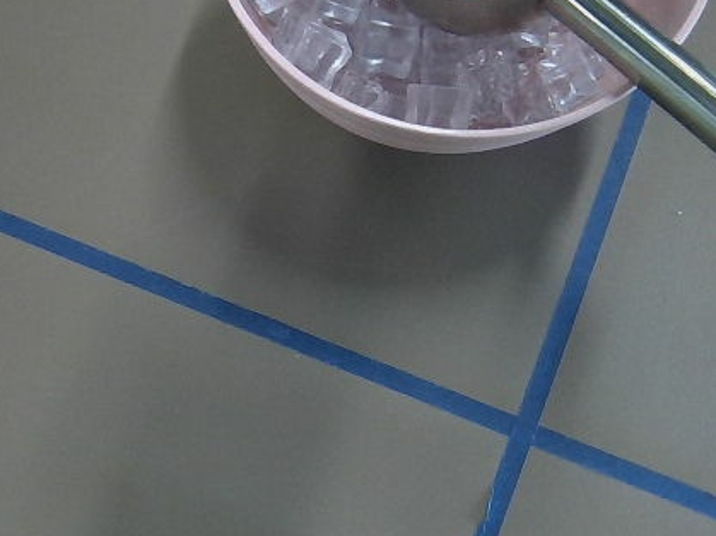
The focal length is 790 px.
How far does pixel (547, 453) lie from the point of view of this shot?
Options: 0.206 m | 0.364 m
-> 0.364 m
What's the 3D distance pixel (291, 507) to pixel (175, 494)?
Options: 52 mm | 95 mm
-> 52 mm
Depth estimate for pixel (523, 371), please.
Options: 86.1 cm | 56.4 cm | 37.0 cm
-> 37.0 cm
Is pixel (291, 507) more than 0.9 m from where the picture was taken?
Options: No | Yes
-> No
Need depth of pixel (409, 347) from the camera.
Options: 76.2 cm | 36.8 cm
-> 36.8 cm
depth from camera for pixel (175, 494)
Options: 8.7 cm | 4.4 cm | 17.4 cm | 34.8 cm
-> 34.8 cm
